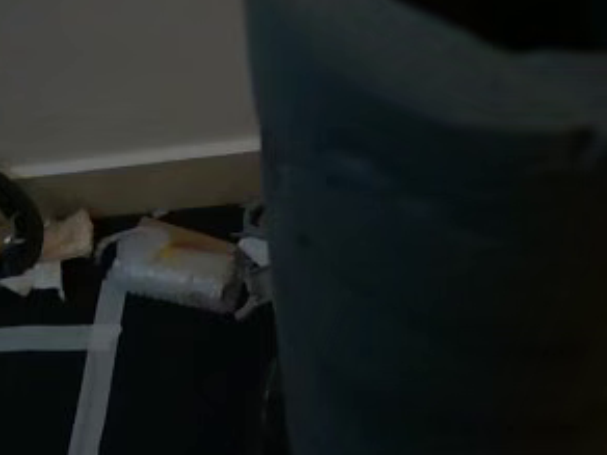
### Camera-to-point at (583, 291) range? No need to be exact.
5 cm.

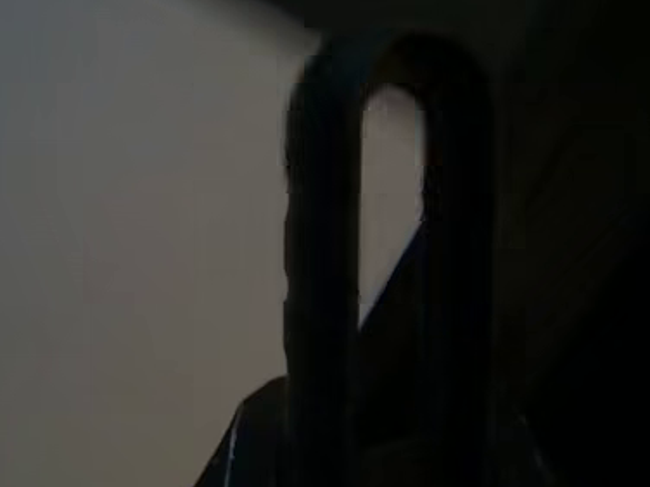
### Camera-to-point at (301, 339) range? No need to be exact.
7 cm.

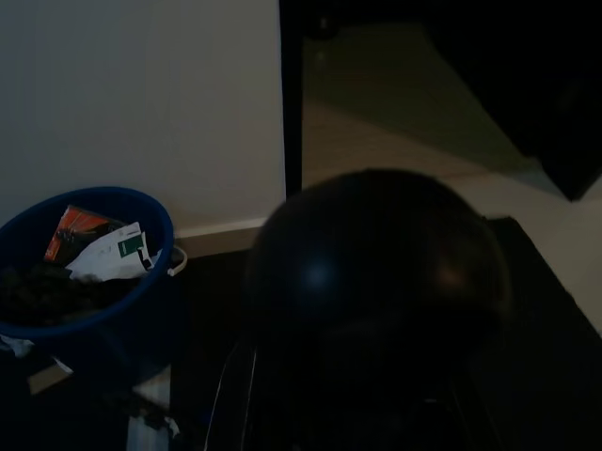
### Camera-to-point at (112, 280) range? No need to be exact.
57 cm.

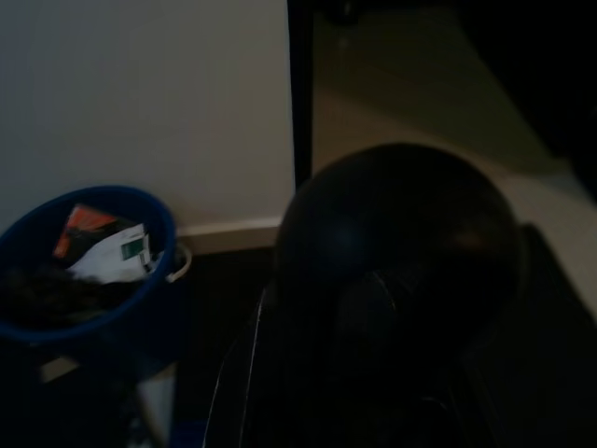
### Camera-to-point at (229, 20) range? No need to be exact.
48 cm.

